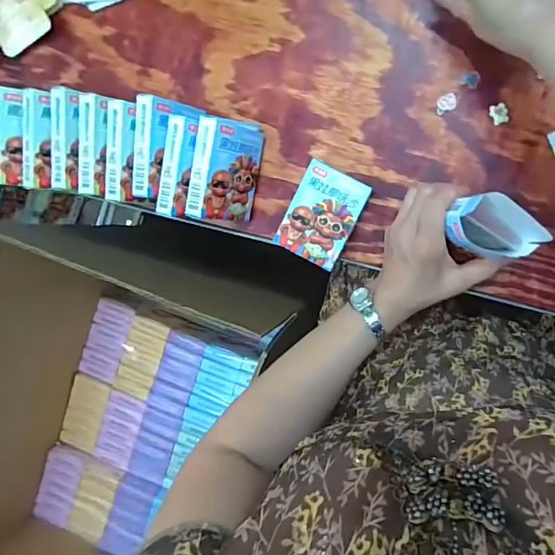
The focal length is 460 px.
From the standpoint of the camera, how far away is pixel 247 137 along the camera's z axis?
45.4 cm

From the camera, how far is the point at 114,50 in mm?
512

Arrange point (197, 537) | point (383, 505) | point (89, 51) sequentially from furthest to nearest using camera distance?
point (89, 51) → point (197, 537) → point (383, 505)

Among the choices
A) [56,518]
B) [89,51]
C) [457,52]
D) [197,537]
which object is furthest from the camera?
[56,518]

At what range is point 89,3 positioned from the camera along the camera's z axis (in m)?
0.506

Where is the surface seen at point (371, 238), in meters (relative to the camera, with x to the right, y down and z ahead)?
(0.100, -0.041, 0.470)

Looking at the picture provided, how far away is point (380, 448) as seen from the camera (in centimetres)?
27.0

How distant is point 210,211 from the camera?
447mm

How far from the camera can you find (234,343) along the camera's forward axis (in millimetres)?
816

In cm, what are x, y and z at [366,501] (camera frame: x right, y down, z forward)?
(4.9, 11.9, 24.7)

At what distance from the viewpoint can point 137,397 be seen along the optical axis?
83.1cm

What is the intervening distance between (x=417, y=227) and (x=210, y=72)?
27.2 cm

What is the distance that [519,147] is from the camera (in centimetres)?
41.4

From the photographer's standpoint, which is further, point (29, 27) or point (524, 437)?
point (29, 27)

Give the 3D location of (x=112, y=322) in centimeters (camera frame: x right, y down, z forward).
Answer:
(-26.8, 7.4, 84.1)

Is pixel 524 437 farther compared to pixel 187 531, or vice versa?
pixel 187 531

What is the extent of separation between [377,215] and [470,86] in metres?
0.154

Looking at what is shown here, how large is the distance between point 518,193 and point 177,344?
58.0cm

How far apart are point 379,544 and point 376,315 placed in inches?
8.40

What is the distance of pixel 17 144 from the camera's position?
1.623ft

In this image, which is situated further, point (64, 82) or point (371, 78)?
point (64, 82)

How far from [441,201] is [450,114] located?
0.124 meters

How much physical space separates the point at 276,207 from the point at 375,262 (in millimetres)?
118
